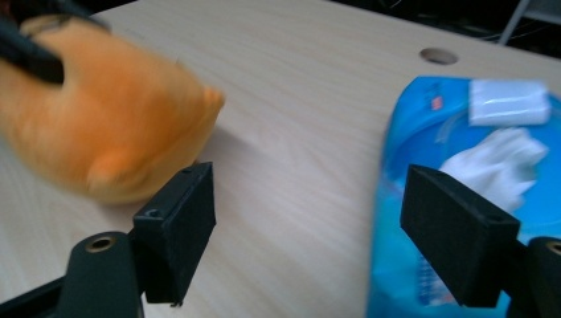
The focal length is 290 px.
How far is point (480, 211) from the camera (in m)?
0.068
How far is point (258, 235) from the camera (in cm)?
21.4
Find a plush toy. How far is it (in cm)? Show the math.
Location: (106, 131)
Edges: (62, 186), (130, 44)
Apparent size = √((130 − 62)² + (186 − 44)²) = 157 px
Actual size ≈ 10.0 cm
Distance from the camera = focal length × actual size / apparent size = 290 × 10.0 / 157 = 18.5 cm
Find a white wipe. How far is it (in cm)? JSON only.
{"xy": [508, 102], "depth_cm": 18.0}
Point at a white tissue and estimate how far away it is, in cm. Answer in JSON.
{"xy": [491, 167], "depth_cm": 15.2}
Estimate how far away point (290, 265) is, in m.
0.197
